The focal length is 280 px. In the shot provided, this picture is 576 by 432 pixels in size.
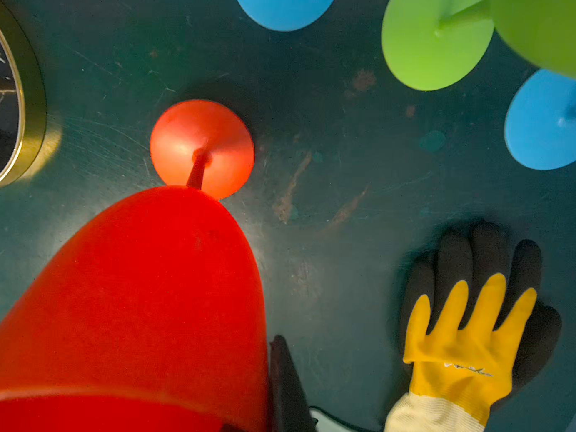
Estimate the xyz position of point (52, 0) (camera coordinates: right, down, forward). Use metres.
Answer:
(-0.155, -0.132, 0.160)

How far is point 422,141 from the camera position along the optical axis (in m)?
0.218

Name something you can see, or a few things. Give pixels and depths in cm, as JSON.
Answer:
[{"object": "glove", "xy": [465, 343], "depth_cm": 24.7}]

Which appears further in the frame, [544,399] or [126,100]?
[544,399]

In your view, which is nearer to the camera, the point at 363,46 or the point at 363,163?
the point at 363,46

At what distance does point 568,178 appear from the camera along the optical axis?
240 millimetres

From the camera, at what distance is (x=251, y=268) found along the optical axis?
3.55 inches

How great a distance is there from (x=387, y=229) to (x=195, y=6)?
0.211 metres

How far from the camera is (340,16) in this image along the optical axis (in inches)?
7.17

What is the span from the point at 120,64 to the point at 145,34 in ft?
0.087

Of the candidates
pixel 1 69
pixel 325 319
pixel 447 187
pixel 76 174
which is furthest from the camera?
pixel 325 319

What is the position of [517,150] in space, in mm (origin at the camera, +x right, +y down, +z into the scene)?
(172, -47, 226)

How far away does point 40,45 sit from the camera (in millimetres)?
168

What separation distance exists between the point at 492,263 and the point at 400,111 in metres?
0.129

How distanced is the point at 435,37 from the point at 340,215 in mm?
132

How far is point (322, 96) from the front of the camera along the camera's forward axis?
0.655 feet

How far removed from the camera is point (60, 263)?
0.218ft

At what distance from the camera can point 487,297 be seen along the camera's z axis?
0.236 m
